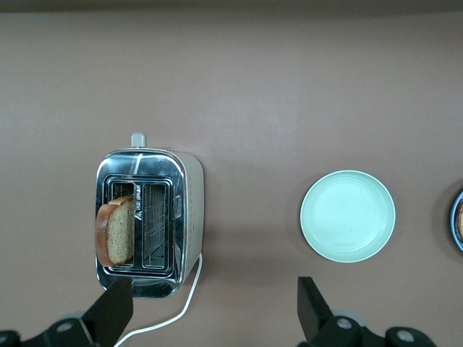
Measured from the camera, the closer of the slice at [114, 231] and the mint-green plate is the slice.
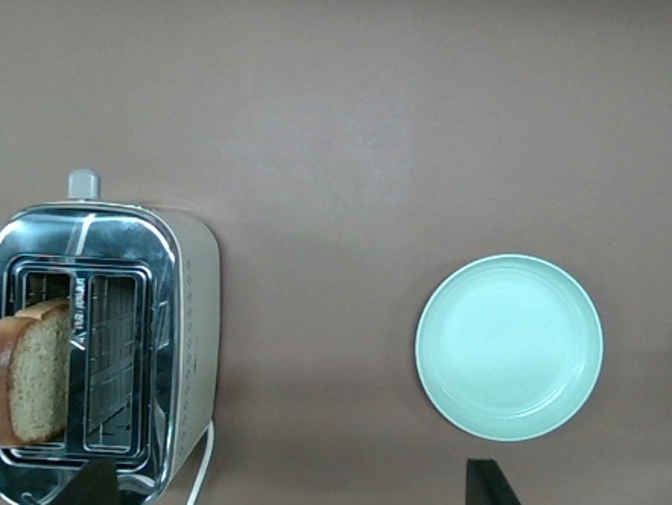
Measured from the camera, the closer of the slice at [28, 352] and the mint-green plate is the slice.
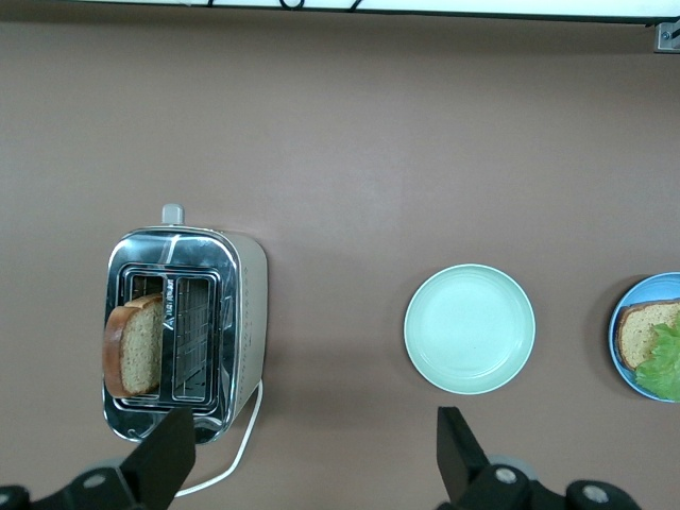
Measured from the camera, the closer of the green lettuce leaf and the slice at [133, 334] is the slice.
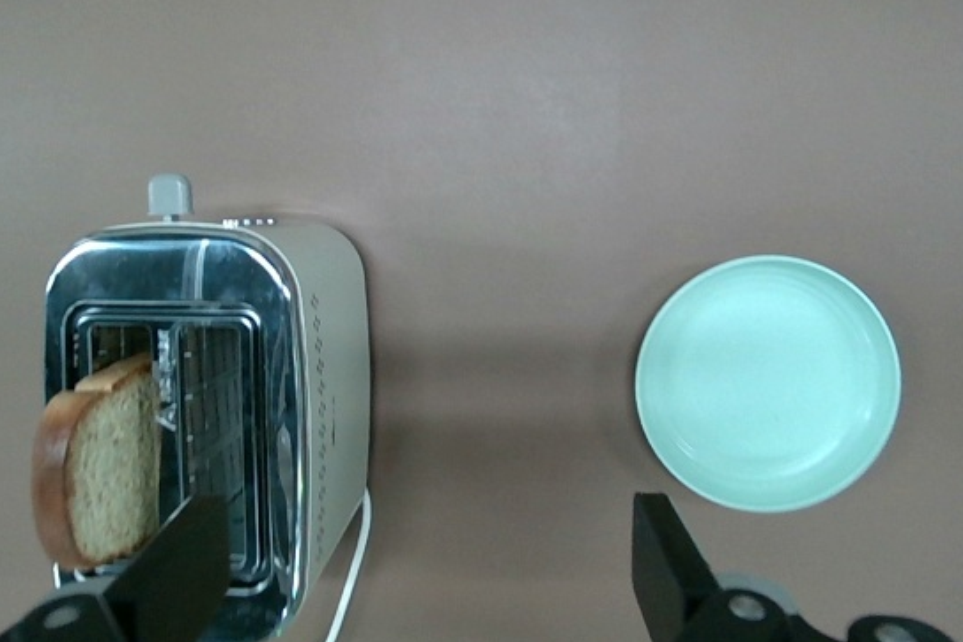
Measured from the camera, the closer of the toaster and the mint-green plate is the toaster.
